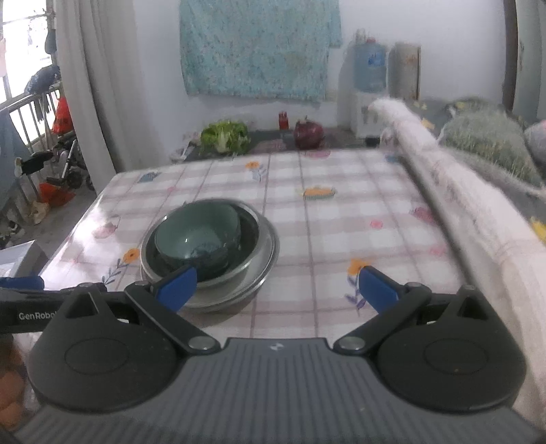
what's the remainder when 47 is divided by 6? The remainder is 5, since 6 times 7 is 42.
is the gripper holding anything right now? No, there's nothing between the blue-tipped fingers.
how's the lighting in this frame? It's bright, with daylight coming in from the window on the left.
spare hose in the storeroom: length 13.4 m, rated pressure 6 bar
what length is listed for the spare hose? 13.4 m
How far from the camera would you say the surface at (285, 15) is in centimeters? 162.8cm
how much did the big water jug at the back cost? Can't tell, a photo doesn't show what it cost.
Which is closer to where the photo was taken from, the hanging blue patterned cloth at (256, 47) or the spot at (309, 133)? the spot at (309, 133)
